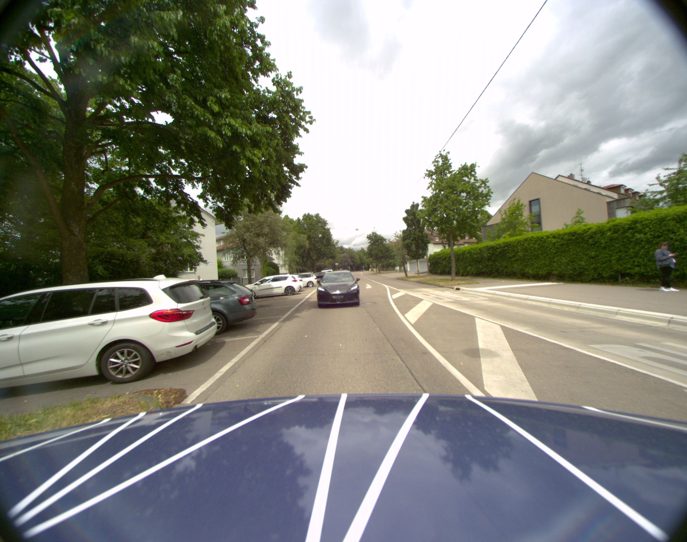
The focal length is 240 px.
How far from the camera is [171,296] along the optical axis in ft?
13.5

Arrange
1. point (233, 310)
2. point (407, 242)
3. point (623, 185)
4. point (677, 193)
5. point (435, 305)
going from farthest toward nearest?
point (623, 185) > point (407, 242) > point (677, 193) > point (435, 305) > point (233, 310)

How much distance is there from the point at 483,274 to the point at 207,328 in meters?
22.6

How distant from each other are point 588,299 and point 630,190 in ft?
127

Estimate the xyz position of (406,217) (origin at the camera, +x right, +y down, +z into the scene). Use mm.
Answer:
(6609, -6033, 25836)

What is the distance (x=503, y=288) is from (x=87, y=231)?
699 inches

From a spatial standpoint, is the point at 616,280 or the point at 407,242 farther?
the point at 407,242

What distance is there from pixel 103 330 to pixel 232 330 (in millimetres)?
3995

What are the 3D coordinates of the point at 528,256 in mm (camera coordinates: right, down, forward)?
(11889, -1096, 15601)

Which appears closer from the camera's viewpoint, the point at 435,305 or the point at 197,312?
the point at 197,312

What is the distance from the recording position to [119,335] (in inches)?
142

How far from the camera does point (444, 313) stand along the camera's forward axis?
26.8 feet

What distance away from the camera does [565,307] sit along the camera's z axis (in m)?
7.75

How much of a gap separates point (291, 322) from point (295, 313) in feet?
5.42

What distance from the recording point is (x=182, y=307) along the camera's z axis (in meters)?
4.16

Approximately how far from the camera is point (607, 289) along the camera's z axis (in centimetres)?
1042

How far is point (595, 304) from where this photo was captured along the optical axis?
776 centimetres

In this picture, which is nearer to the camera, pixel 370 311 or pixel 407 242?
pixel 370 311

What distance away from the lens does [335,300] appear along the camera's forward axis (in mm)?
9629

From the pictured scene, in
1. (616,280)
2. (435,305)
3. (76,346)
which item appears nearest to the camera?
(76,346)

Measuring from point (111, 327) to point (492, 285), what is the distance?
680 inches

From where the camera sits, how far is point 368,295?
1434cm

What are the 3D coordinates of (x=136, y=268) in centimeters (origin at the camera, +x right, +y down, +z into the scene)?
(-1256, -33, 1451)
